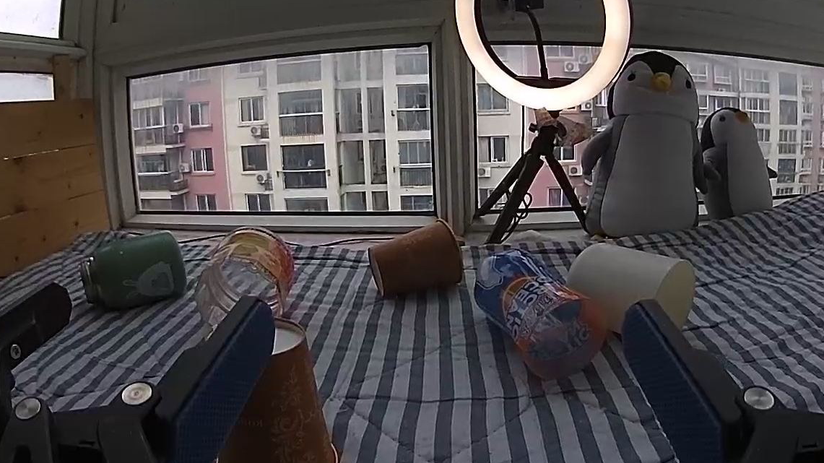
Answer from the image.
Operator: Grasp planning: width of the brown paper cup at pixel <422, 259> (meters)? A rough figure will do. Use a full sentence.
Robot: Edge to edge, the brown paper cup at pixel <422, 259> spans 0.06 m.
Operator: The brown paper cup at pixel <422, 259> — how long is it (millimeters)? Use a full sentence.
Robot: The actual length of the brown paper cup at pixel <422, 259> is close to 94 mm.
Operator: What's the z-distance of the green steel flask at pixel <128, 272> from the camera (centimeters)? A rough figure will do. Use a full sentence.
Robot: From where the picture was taken, the green steel flask at pixel <128, 272> is about 38 cm away.
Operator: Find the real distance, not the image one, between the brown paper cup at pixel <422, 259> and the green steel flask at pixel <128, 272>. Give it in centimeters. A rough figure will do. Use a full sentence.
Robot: The brown paper cup at pixel <422, 259> and the green steel flask at pixel <128, 272> sit about 33 cm from each other.
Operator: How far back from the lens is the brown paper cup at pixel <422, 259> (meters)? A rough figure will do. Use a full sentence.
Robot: In this image, the depth of the brown paper cup at pixel <422, 259> is roughly 0.45 m.
